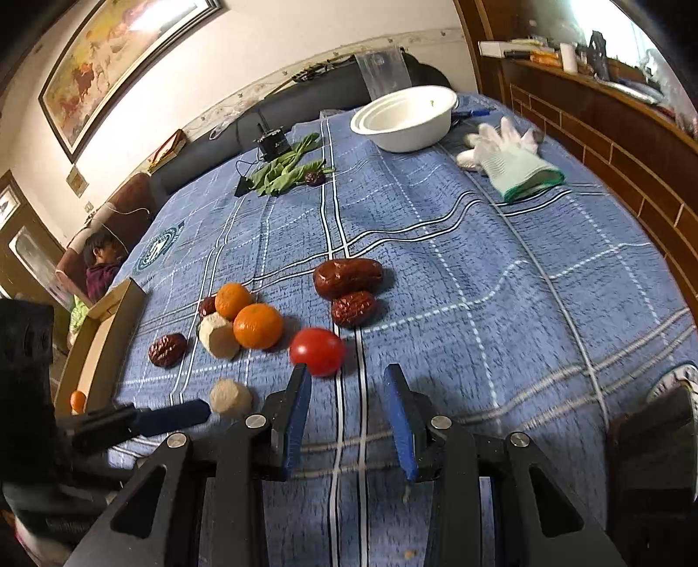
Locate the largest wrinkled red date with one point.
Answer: 347,277
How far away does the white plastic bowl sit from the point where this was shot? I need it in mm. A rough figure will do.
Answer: 327 mm
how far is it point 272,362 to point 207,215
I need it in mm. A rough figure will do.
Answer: 372 mm
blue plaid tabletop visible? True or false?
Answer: true
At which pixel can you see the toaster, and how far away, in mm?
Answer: not in view
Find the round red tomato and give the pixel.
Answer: 317,351
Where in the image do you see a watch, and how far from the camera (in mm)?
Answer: no watch in this image
